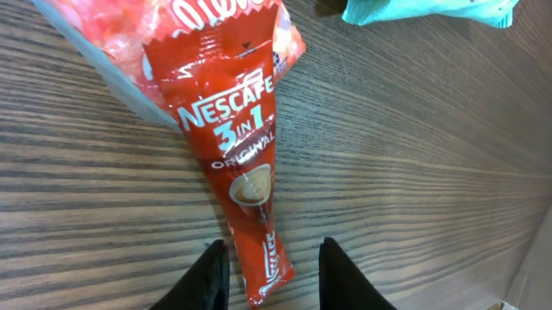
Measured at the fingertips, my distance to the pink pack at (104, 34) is 0.080 m.
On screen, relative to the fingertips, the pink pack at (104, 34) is higher.
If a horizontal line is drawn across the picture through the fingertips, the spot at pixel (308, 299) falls below it.
